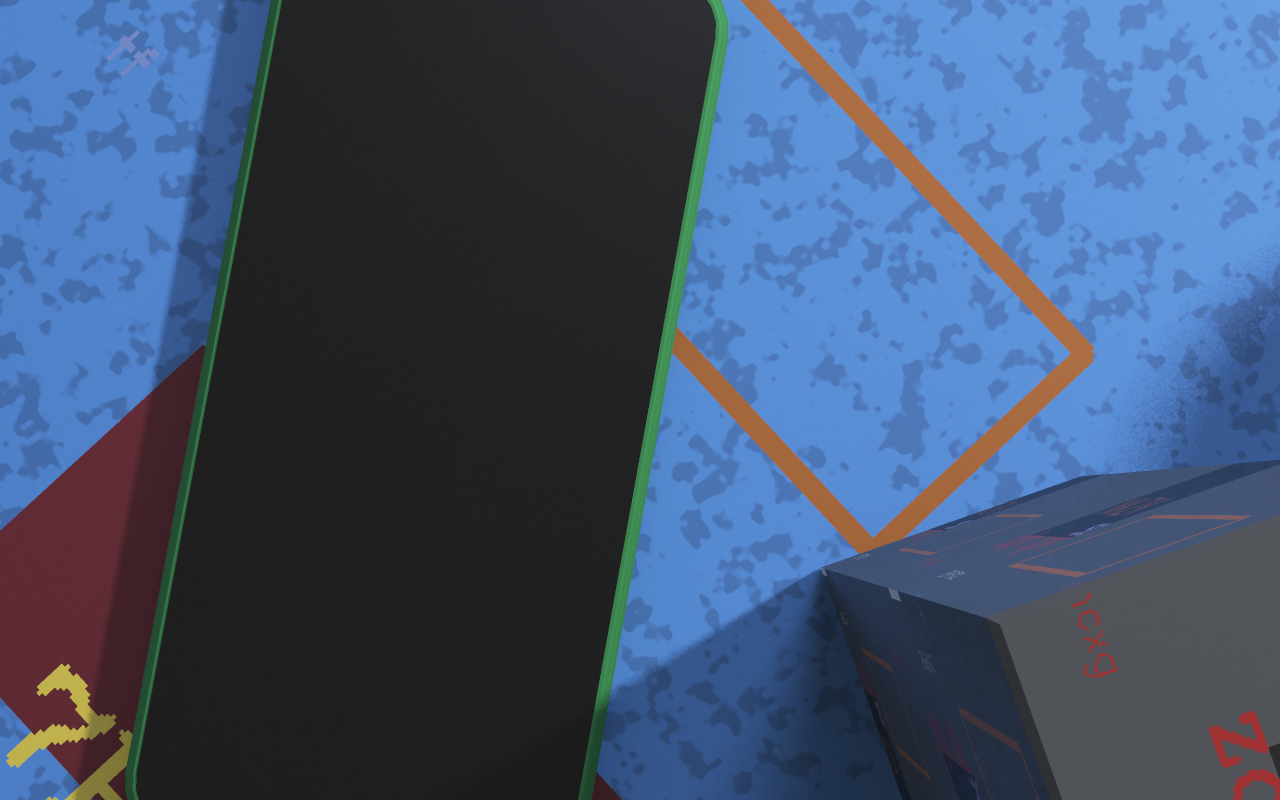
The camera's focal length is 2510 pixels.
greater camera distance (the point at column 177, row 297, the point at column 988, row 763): The point at column 177, row 297
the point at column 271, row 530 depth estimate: 38.1cm
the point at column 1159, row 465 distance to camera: 38.9cm
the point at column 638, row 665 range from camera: 38.8cm
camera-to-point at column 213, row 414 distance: 38.2cm
